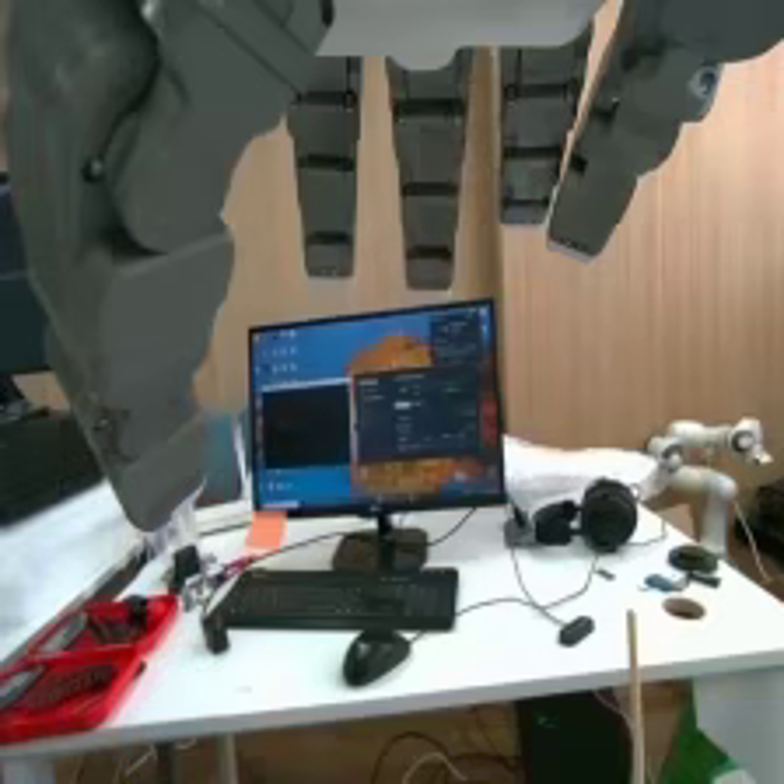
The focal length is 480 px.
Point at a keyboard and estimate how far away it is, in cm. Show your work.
Location: (425, 600)
Edge pixels: (225, 600), (453, 600)
Apparent span = 453 - 225 = 228 px
True span: about 42.5 cm
Distance from the camera = focal length * true span / apparent span = 480 * 42.5 / 228 = 89.5 cm
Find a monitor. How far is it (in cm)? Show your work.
Location: (372, 414)
Edge pixels: (254, 441), (499, 427)
Apparent span = sqrt((499 - 254)^2 + (441 - 427)^2) = 245 px
True span: about 53.0 cm
Distance from the camera = focal length * true span / apparent span = 480 * 53.0 / 245 = 103.8 cm
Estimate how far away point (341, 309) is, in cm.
263.0
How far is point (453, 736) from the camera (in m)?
1.662
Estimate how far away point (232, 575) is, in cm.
103.1
